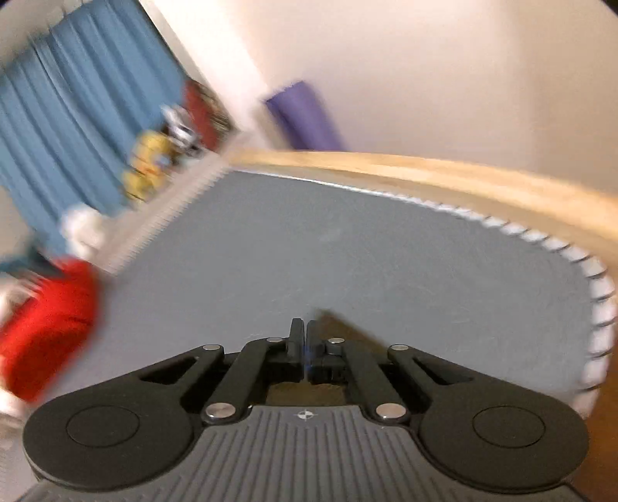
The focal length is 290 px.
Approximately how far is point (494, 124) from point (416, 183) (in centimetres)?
40.7

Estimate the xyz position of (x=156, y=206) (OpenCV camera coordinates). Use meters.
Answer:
(-0.730, -0.267, 1.251)

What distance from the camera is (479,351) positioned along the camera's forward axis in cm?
23.9

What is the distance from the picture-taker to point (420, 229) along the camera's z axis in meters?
0.404

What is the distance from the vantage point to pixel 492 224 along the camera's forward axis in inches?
13.26

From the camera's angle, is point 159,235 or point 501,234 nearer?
point 501,234

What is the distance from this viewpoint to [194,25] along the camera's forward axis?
100.1 cm

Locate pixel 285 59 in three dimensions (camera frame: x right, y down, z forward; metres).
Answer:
(-0.094, -0.853, 1.006)

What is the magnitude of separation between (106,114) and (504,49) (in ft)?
7.038

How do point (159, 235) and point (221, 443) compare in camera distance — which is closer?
point (221, 443)

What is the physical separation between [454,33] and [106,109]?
6.625 feet

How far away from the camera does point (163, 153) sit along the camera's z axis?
4.332 ft

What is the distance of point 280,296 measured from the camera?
45.8cm

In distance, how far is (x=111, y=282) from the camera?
108.9 centimetres

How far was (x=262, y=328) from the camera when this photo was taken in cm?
42.6

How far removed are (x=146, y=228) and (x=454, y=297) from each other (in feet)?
4.470

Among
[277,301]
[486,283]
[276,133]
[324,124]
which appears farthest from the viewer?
[276,133]

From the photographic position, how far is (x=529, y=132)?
1.647 ft

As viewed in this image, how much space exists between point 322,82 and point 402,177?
75.1 centimetres

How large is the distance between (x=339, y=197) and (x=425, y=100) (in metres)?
0.448

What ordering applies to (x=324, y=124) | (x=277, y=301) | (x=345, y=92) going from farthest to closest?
(x=324, y=124), (x=345, y=92), (x=277, y=301)

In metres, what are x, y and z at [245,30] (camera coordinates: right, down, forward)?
(-0.286, -1.075, 1.009)

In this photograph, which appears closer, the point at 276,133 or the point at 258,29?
the point at 258,29
